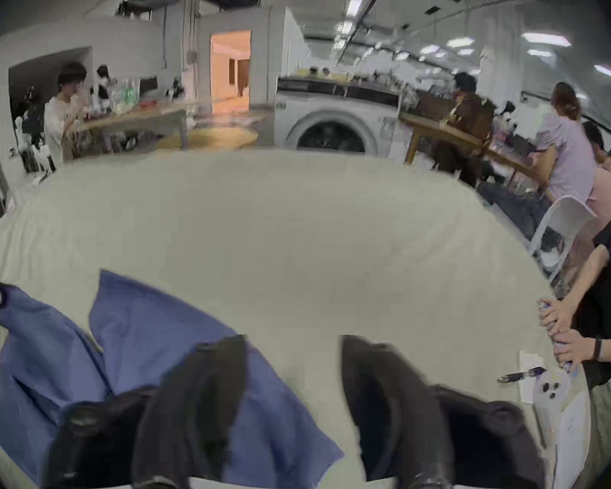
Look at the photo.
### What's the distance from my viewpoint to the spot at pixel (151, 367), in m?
0.153

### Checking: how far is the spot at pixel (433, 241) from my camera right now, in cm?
37.1

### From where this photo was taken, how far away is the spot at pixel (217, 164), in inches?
22.4

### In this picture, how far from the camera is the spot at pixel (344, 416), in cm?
15.5

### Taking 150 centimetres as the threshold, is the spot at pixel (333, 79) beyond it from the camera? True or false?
false

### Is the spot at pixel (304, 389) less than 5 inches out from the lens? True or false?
false

